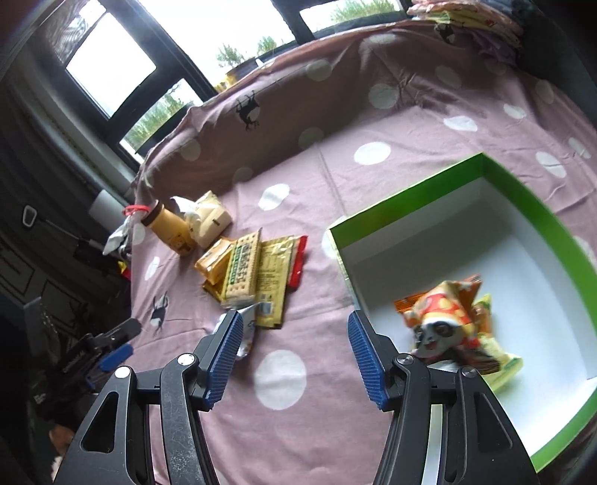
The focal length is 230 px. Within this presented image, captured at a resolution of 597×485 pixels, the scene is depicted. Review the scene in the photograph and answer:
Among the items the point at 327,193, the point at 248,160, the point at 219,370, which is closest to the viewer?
the point at 219,370

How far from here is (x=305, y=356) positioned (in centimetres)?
23.0

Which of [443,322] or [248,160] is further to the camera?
[248,160]

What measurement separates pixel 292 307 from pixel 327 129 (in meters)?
0.413

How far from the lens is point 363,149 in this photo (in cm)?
37.8

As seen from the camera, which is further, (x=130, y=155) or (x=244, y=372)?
(x=130, y=155)

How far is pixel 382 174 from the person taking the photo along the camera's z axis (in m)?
0.322

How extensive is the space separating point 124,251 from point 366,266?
0.794 m

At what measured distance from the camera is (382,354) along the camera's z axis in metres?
0.080

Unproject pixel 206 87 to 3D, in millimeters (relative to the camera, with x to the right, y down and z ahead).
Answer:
(-457, -850, 867)

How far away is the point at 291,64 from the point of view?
1.421 feet

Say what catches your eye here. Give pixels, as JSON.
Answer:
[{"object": "green white-lined cardboard box", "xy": [530, 198]}]

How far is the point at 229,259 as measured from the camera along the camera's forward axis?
14.19 inches

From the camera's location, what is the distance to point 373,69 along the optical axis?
0.375 m

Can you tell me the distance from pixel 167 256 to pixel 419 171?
57.2cm

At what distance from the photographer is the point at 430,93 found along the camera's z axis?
0.334 metres

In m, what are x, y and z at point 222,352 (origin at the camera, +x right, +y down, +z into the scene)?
(-0.031, 0.040, 0.086)

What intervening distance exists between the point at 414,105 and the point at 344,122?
0.166 m
